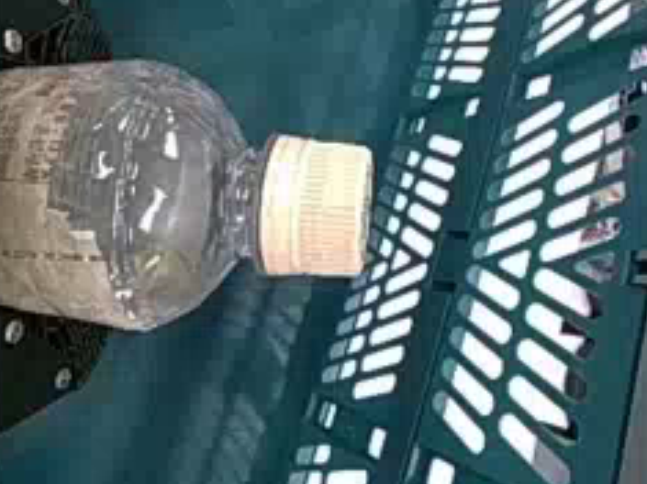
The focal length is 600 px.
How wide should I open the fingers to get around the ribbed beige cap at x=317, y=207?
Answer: 25 millimeters
